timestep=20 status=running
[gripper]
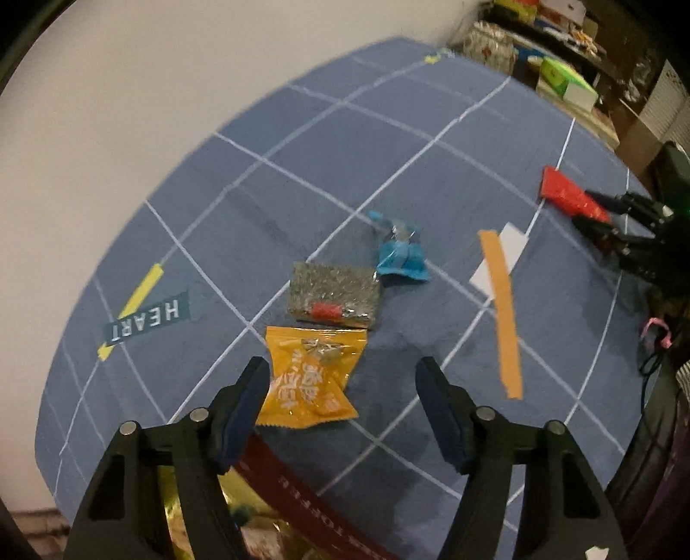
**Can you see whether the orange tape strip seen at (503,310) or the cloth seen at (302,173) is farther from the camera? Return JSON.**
{"estimate": "cloth"}

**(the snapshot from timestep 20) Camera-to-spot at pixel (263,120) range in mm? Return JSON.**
{"estimate_mm": 271}

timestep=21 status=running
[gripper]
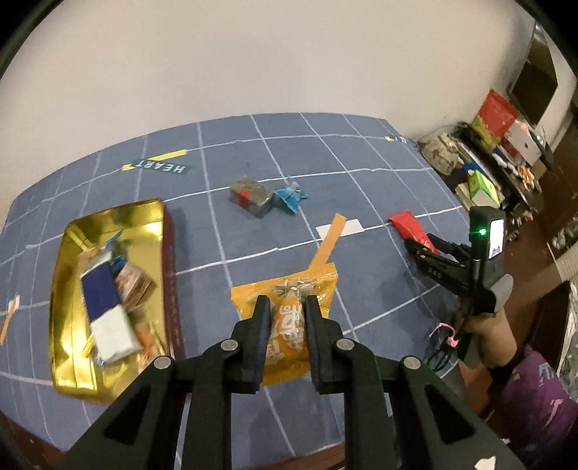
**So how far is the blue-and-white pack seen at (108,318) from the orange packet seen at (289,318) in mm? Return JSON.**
{"estimate_mm": 207}

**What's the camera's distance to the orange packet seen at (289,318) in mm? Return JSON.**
{"estimate_mm": 102}

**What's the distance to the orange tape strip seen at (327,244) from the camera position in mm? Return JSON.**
{"estimate_mm": 301}

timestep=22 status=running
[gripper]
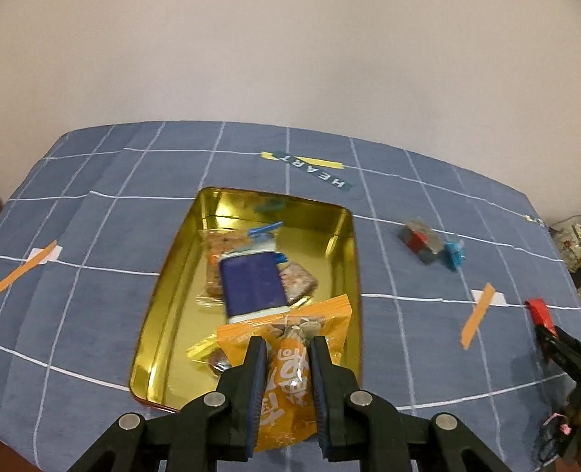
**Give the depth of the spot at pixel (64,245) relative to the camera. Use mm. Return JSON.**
{"estimate_mm": 281}

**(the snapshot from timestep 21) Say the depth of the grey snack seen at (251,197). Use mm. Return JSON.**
{"estimate_mm": 293}

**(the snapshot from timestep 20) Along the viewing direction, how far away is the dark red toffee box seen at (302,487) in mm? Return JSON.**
{"estimate_mm": 150}

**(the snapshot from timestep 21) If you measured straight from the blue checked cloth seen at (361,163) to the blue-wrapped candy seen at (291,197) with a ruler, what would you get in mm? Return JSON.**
{"estimate_mm": 209}

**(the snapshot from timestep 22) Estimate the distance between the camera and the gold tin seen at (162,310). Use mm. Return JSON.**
{"estimate_mm": 230}

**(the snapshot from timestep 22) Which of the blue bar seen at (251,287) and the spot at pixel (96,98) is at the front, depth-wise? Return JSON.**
{"estimate": "blue bar seen at (251,287)"}

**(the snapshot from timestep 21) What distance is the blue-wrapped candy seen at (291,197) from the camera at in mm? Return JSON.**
{"estimate_mm": 309}

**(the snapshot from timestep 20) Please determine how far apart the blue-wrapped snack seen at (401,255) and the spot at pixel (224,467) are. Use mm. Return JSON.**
{"estimate_mm": 153}

